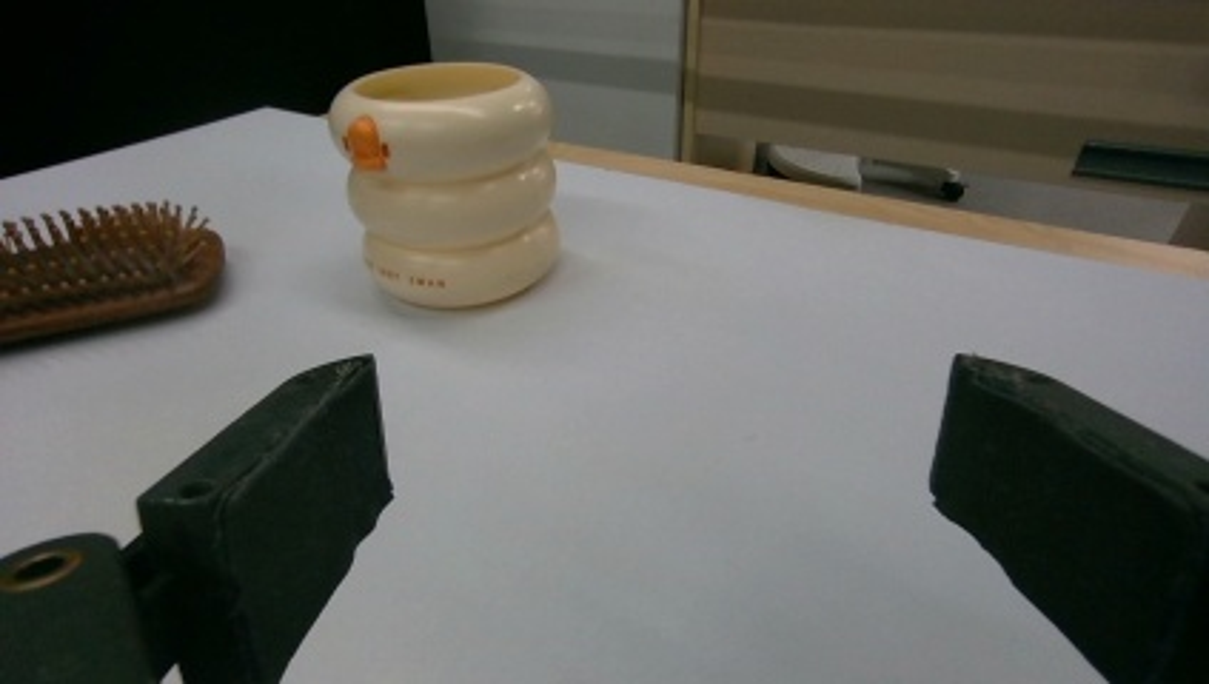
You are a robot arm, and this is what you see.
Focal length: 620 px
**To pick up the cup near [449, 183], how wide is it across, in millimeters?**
Best guess: 96 mm.

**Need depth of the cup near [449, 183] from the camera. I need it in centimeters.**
27 cm, roughly.

